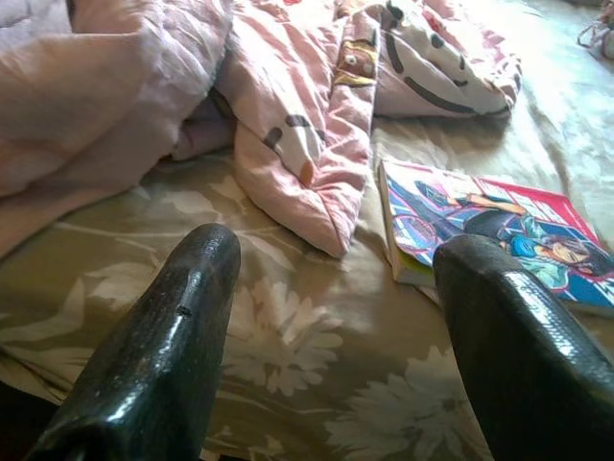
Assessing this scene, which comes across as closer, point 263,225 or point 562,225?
point 263,225

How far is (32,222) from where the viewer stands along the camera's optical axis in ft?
0.908

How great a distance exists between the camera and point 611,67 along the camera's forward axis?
2.750 ft

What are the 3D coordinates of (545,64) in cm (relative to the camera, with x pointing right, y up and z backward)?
(47.9, 33.4, -77.1)

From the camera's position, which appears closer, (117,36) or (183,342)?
(183,342)

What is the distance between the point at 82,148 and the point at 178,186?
7.8 cm

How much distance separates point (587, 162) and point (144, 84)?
548mm

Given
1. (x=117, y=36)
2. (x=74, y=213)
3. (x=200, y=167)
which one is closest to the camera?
(x=117, y=36)

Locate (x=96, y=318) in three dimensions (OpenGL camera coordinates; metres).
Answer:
(-0.158, -0.065, -0.288)

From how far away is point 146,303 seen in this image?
66 millimetres

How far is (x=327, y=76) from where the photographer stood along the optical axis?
1.354ft

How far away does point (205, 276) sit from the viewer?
74mm

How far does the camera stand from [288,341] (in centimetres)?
28.8

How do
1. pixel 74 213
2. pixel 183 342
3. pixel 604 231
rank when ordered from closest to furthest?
pixel 183 342
pixel 74 213
pixel 604 231

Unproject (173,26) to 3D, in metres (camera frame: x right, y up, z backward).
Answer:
(-0.094, 0.143, -0.269)

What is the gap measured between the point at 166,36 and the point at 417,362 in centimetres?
29.7

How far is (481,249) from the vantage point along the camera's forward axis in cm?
8.6

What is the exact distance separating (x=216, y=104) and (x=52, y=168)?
137 mm

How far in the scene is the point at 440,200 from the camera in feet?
1.216

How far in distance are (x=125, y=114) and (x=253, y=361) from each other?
0.650 feet

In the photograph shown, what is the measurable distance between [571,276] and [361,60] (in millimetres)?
298

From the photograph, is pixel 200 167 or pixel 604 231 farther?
pixel 604 231

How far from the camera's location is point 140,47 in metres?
0.242
